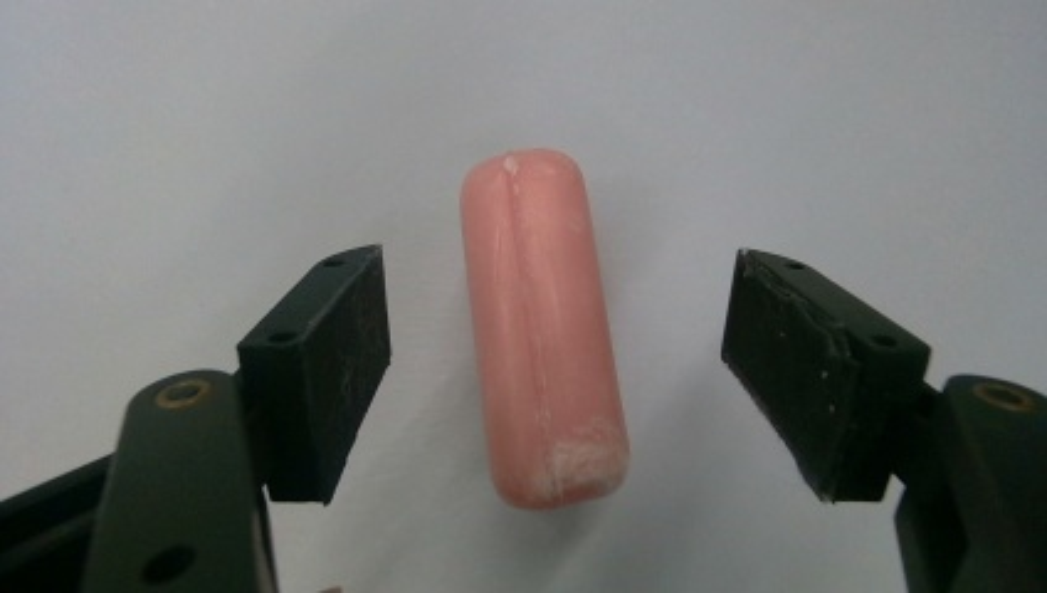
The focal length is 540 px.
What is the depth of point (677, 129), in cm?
18.1
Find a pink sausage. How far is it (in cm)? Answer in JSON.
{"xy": [539, 334], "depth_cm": 11.2}
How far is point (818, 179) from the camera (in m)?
0.18
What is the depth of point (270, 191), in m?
0.18
